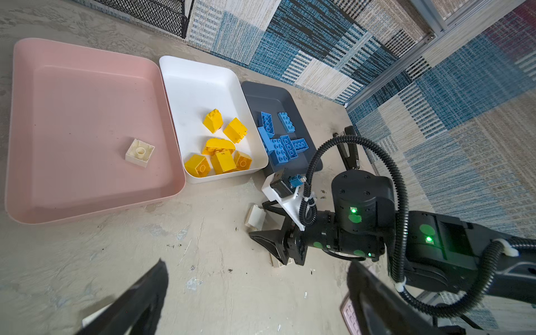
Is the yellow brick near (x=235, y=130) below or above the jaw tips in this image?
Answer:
The yellow brick near (x=235, y=130) appears above the jaw tips in the image.
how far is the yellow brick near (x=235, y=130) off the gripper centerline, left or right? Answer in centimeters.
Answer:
From here, 4.3 cm left.
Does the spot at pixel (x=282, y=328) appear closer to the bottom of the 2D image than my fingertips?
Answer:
Yes.
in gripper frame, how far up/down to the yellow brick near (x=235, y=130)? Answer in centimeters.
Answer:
Shift 4.1 cm down.
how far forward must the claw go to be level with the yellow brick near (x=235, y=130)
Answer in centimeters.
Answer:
About 33.9 cm along the axis.
